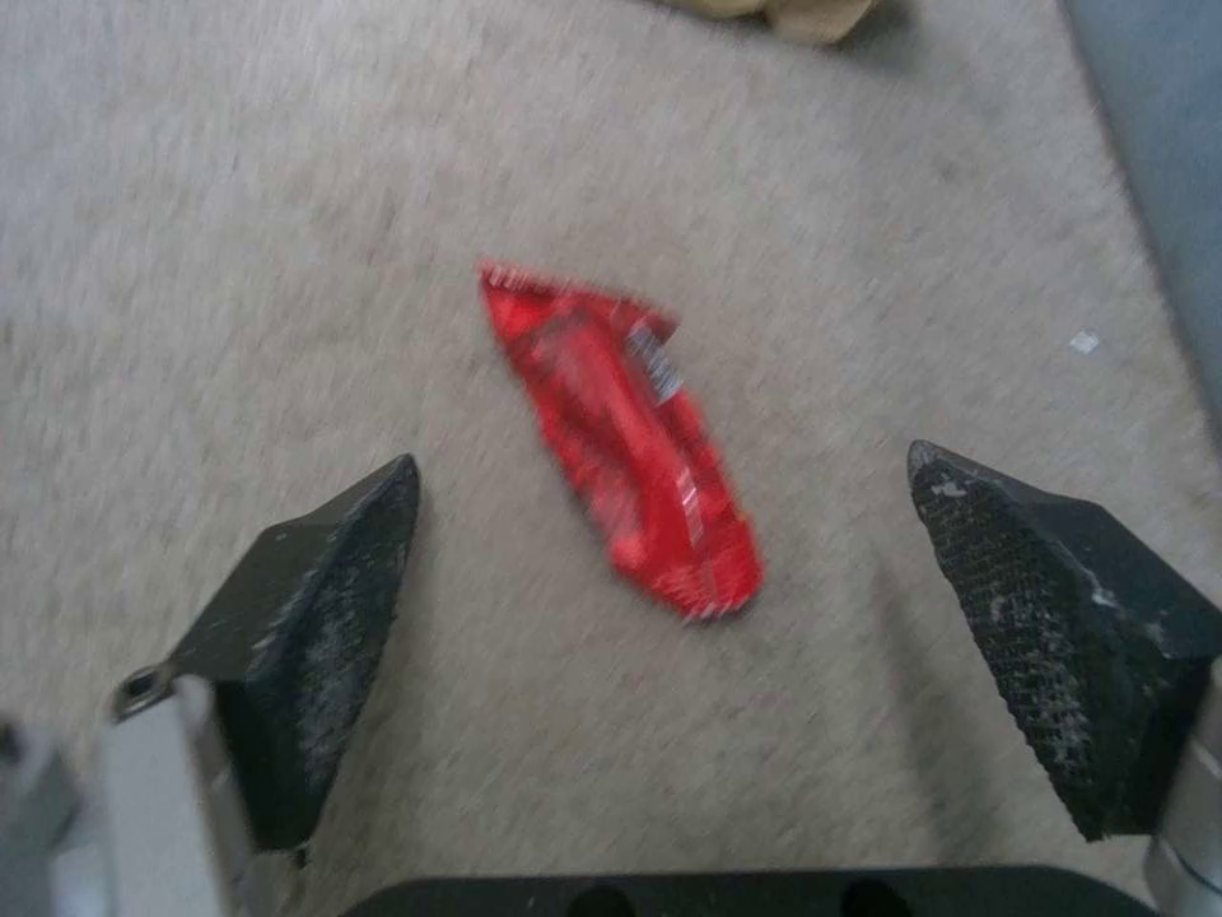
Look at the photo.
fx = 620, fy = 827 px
teleop here, will the red wrapper fit between the pads at 7.7 cm open?

Yes

Tell me how far into the scene the red wrapper sits, measured from the camera. Report lengths in centimetres.

13.2

